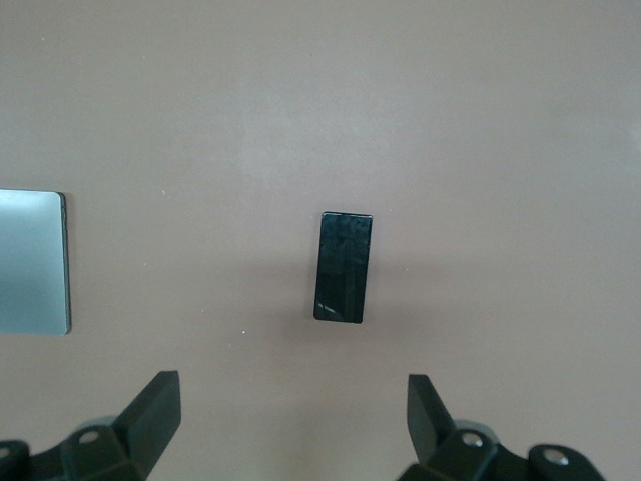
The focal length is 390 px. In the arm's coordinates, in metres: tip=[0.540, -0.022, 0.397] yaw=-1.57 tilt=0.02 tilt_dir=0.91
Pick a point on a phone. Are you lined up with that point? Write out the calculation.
Phone: at (344, 268)
Where the gripper would land: (318, 255)
Error right in the image ≈ 0.037 m
Error up in the image ≈ -0.019 m
Image right, in the arm's axes = (cos(yaw), sin(yaw)) = (cos(-1.57), sin(-1.57)) = (0.001, -1.000)
Image up, in the arm's axes = (-sin(yaw), cos(yaw)) = (1.000, 0.001)
Move = error right · image right + error up · image up = 0.037 · (0.001, -1.000) + (-0.019) · (1.000, 0.001) = (-0.019, -0.037) m
Target = tip + move = (0.540, -0.022) + (-0.019, -0.037) = (0.521, -0.059) m
Distance to move = √((-0.019)² + (-0.037)²) = 0.042 m
Lined up (within 0.02 m)? 0.042 ≥ 0.02, so no
